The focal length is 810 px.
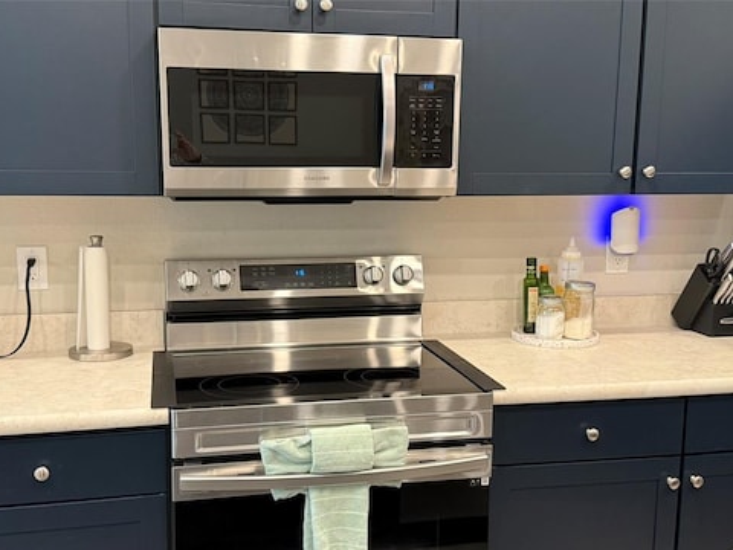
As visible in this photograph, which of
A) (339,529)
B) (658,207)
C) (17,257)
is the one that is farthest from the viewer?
(658,207)

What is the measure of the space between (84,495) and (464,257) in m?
1.28

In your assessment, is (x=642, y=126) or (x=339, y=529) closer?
(x=339, y=529)

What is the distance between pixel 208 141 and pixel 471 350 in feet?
3.05

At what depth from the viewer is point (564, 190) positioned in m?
2.18

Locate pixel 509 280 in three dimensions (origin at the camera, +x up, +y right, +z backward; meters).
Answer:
(-0.02, 0.44, -2.50)

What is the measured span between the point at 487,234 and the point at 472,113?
49cm

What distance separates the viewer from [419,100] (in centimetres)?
200

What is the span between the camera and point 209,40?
1867 millimetres

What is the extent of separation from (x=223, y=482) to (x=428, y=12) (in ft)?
4.00

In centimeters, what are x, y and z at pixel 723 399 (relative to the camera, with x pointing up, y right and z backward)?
(-31, 89, -205)

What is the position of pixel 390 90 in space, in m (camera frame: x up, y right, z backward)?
(0.44, 0.06, -1.93)

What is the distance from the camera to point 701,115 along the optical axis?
2.22 m

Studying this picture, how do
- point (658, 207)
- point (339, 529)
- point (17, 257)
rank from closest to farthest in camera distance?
point (339, 529)
point (17, 257)
point (658, 207)

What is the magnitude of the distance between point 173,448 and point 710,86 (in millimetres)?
1680

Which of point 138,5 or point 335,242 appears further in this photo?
point 335,242

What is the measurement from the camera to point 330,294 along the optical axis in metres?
2.27

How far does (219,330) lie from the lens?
86.8 inches

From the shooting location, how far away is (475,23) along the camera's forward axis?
80.8 inches

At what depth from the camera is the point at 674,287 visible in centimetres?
262

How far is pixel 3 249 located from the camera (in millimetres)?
2164

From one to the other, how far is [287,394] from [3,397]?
2.06 feet

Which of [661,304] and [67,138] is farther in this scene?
[661,304]
